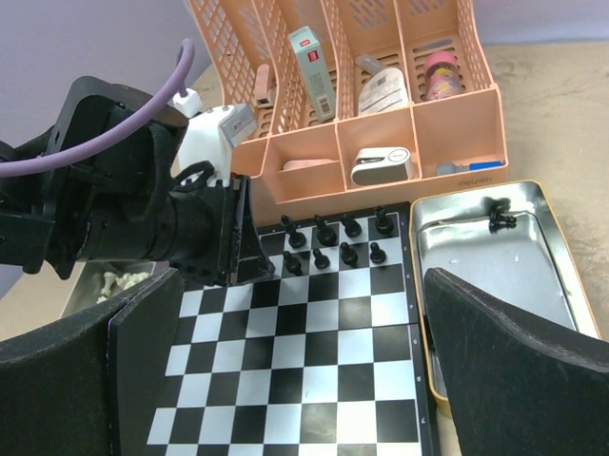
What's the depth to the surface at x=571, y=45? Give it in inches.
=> 20.7 inches
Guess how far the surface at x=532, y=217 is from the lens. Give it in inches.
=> 15.4 inches
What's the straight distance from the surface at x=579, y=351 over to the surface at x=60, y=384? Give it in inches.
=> 3.8 inches
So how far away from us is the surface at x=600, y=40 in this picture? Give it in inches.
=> 20.6 inches
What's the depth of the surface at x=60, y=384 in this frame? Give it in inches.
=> 3.0 inches
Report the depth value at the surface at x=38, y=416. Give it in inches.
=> 2.7 inches
